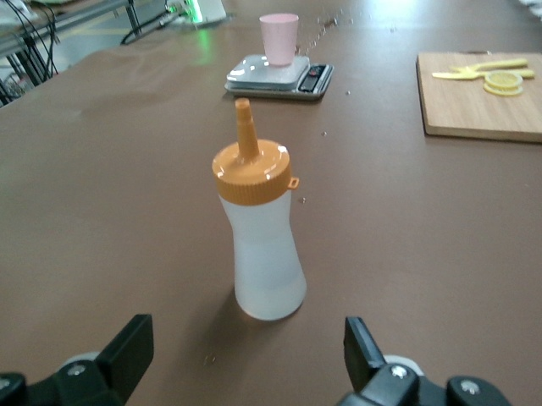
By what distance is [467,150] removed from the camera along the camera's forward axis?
475 millimetres

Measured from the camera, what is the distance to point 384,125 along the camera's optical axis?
1.788 ft

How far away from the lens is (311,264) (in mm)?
349

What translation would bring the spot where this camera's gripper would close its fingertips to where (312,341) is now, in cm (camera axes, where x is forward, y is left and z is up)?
(12.4, -4.6, -6.1)

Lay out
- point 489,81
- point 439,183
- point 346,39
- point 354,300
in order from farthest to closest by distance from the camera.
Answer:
point 346,39 → point 489,81 → point 439,183 → point 354,300

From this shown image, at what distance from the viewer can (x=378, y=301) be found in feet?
1.018

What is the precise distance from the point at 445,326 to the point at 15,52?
176.8cm

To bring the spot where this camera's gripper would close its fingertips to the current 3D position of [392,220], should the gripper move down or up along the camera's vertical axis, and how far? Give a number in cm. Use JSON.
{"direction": "up", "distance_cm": 4.1}

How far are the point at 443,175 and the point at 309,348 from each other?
0.300 metres

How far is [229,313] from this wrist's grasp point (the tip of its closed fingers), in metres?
0.159

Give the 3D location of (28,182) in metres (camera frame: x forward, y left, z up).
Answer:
(0.504, 0.380, 0.034)

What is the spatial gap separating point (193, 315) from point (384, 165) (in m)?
0.322

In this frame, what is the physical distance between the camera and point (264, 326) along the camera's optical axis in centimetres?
30.1

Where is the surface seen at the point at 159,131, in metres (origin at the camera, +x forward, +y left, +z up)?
(0.590, 0.205, 0.132)

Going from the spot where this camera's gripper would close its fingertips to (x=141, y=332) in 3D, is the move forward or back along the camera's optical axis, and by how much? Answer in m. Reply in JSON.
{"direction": "back", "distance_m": 0.028}

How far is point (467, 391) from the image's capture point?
93 millimetres

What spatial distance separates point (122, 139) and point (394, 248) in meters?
0.484

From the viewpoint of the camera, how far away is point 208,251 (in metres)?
0.372

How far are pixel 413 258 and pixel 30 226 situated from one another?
1.567 ft

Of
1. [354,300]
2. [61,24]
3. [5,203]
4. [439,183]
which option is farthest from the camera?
[61,24]

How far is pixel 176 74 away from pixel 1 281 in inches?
23.50

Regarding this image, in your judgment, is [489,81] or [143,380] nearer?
[143,380]

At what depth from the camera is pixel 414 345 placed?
0.910 ft

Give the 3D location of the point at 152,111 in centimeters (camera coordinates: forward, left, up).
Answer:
(65.5, 24.3, 18.7)

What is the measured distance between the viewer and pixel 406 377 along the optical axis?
100 mm

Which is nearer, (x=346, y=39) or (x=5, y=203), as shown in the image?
(x=5, y=203)

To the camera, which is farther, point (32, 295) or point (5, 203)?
point (5, 203)
